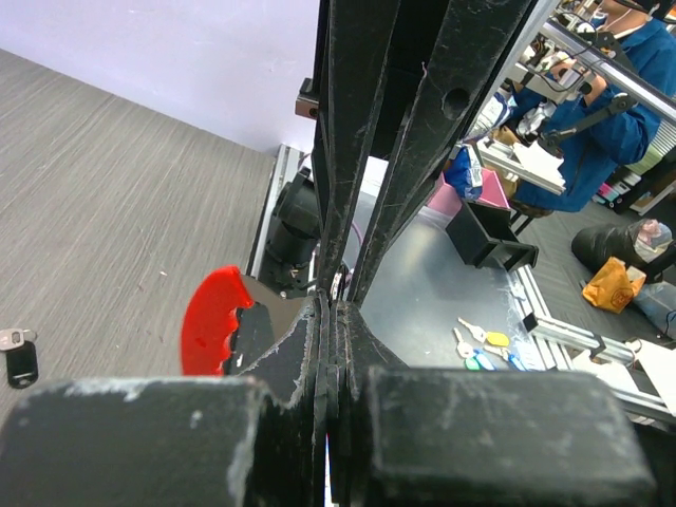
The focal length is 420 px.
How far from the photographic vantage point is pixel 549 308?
94.83 inches

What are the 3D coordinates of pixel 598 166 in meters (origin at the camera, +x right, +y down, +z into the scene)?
(0.844, -0.291, 1.336)

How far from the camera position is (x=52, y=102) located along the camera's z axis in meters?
0.631

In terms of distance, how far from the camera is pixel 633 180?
4030mm

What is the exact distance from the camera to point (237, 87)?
737mm

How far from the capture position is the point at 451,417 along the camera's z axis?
3.2 centimetres

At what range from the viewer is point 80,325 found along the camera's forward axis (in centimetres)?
41.9

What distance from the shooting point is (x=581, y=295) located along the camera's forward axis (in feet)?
8.881

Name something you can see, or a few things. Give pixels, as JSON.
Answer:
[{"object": "keyring", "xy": [21, 360]}]

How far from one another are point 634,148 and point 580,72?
0.545 m

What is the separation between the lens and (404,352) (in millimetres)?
585

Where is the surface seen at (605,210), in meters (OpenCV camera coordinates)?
(2.788, -0.470, 4.290)

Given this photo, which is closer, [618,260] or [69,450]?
[69,450]

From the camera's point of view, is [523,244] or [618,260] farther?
[618,260]

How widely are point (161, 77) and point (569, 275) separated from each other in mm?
2881

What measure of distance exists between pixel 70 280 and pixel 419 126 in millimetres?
452

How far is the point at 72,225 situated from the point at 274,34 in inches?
17.11

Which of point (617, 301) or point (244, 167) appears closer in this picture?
point (244, 167)
